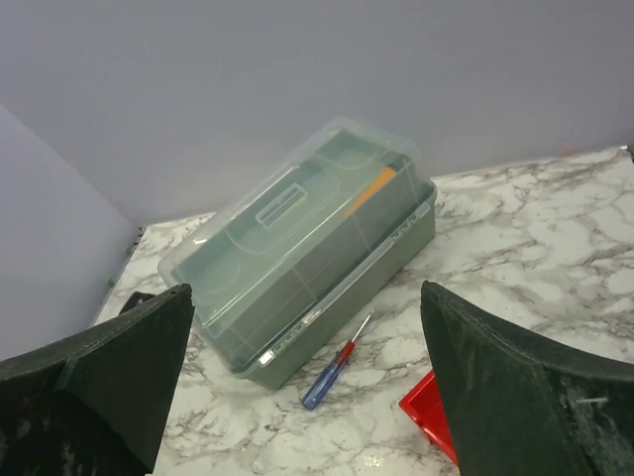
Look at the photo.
Tell me the distance from the camera to point (549, 184). I need it in centimetres. Answer in JSON.
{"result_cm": 68.6}
What is the distance between the camera and point (570, 308), in centimetres? Answer in JSON.
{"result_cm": 54.1}
Compare point (403, 265) with point (349, 410): which one is closer to the camera? Answer in JSON.
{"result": "point (349, 410)"}
How far back from the lens is point (99, 243), in centimetres? Answer in JSON.
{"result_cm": 100.3}
